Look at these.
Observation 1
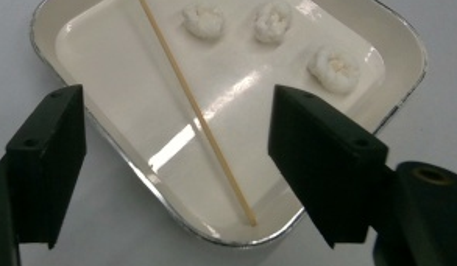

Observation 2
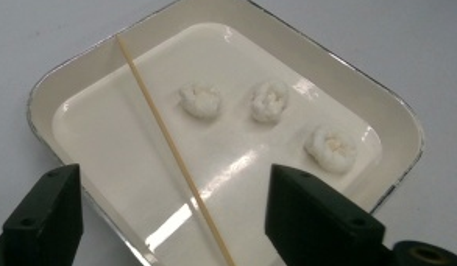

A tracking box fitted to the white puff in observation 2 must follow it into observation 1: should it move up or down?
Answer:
up
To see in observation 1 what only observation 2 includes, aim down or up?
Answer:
up
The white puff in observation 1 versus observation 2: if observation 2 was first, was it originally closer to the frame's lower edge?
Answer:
yes
